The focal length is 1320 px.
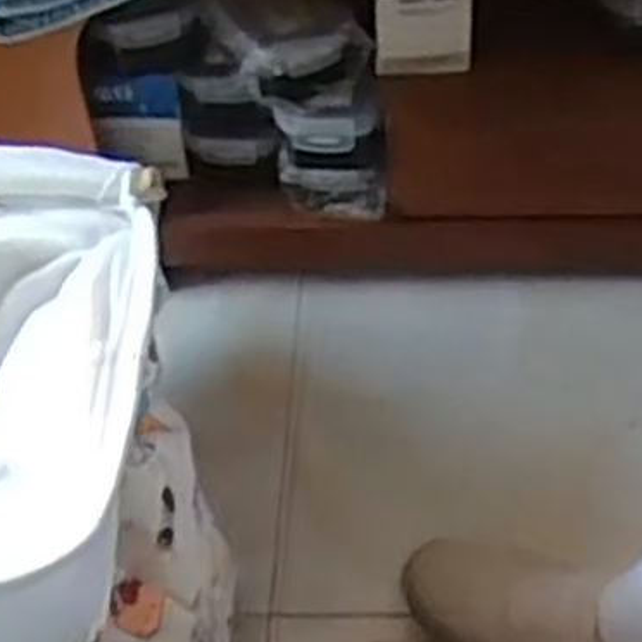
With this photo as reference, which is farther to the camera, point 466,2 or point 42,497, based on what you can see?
point 466,2

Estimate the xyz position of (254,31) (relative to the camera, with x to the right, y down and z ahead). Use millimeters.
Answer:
(-57, -246, 1115)

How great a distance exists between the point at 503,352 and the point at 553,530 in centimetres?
16.9

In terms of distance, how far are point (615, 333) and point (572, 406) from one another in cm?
8.7

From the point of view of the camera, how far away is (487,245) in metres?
1.23

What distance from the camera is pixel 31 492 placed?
2.495 feet

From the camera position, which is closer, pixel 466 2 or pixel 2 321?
pixel 2 321

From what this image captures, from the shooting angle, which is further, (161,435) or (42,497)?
(161,435)

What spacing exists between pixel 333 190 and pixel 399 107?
0.11 meters

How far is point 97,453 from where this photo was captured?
72.8 centimetres

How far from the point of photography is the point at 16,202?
918mm

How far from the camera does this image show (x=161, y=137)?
123.7 cm

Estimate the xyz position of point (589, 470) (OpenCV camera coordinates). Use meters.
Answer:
(0.239, 0.132, 1.187)

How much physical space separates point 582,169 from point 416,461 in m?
0.30

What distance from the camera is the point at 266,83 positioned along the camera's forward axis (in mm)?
1097

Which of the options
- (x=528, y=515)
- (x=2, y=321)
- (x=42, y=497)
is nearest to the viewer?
(x=42, y=497)

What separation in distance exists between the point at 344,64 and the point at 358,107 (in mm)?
39

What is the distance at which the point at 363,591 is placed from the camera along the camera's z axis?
1.19m

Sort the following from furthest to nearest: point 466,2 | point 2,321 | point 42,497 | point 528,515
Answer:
point 528,515 > point 466,2 > point 2,321 > point 42,497

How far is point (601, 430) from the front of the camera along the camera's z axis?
118.4 cm

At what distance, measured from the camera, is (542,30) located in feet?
3.50

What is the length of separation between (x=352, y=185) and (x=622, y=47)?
27.1 cm

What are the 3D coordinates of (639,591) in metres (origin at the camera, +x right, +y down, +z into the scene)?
(0.218, 0.184, 0.917)
